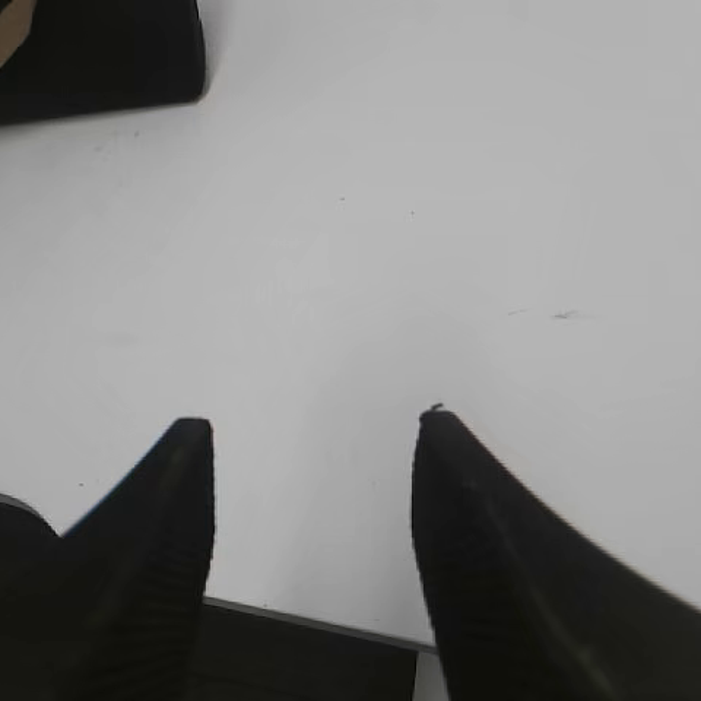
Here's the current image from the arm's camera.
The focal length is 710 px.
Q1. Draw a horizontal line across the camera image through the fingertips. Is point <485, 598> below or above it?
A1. Below.

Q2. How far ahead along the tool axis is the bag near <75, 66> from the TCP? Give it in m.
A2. 0.369 meters.

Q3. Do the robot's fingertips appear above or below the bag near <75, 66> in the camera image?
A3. Below.

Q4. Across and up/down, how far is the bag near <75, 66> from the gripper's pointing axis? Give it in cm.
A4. Left: 14.1 centimeters, up: 3.4 centimeters.

